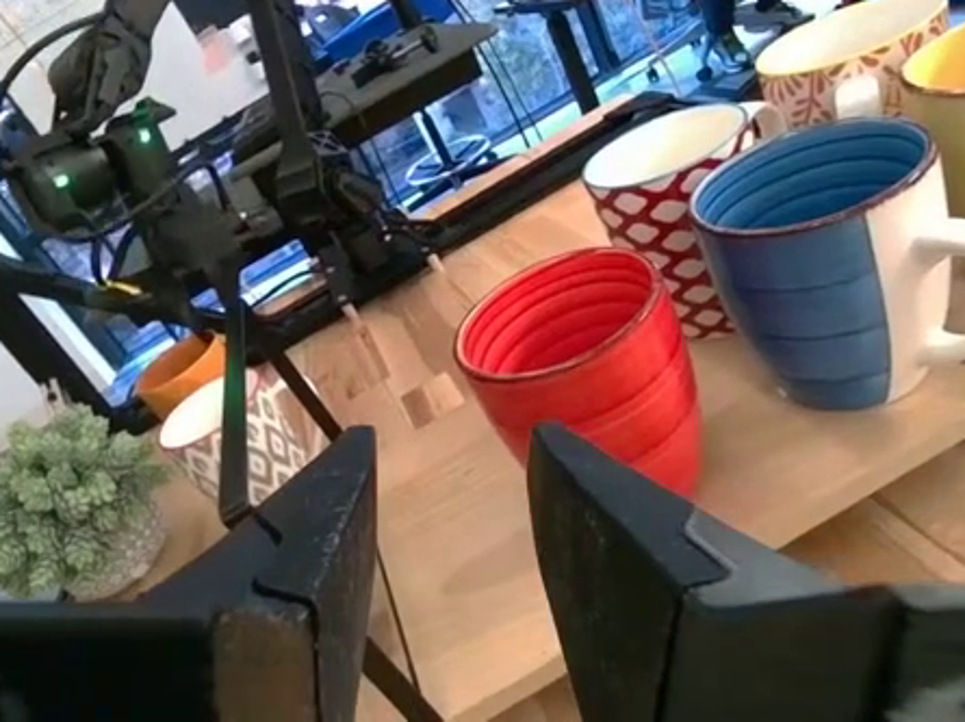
Prompt: Operator check: the blue mug located at (829, 233) left or right of TCP?
Response: right

Prompt: Operator check: the red mug located at (549, 313) left or right of TCP?
Response: right

Prompt: How far ahead of the fingertips, along the gripper's axis, is the red mug located at (549, 313) in cm?
Response: 20.9

Prompt: Along the gripper frame's vertical axis, how far is the blue mug located at (829, 233) from where the gripper points in cm? Positive means down.
Response: -0.2

